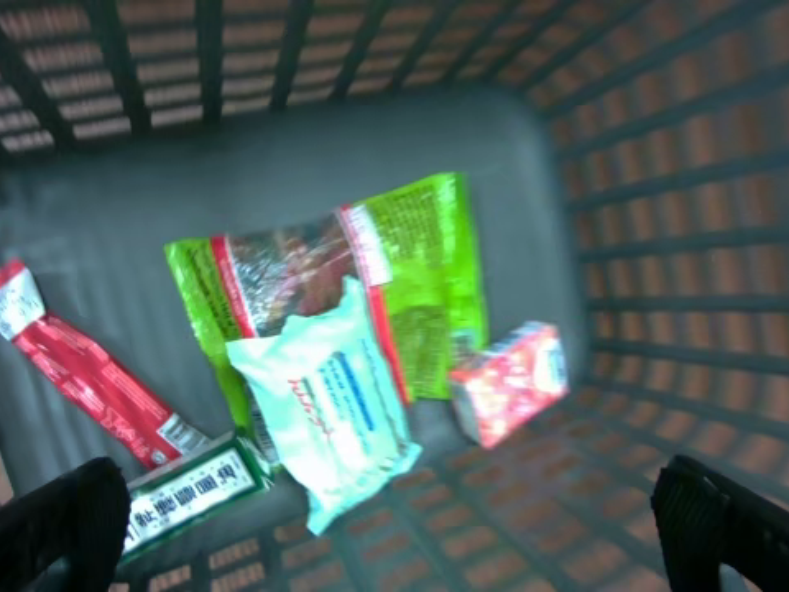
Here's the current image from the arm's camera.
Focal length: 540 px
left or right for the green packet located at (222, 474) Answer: left
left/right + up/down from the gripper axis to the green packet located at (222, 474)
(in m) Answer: left 0.087 m, down 0.127 m
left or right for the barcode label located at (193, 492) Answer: left
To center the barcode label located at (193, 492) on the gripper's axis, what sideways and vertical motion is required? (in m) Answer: left 0.101 m, down 0.134 m
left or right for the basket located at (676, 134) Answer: right
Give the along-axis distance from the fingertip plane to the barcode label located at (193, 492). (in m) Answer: 0.126 m
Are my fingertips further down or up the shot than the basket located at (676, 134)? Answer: down
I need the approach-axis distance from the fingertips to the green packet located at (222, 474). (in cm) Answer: 13.1 cm
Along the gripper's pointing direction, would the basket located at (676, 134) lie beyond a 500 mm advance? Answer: no
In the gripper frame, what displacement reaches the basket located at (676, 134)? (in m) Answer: right 0.145 m, up 0.028 m, forward 0.211 m
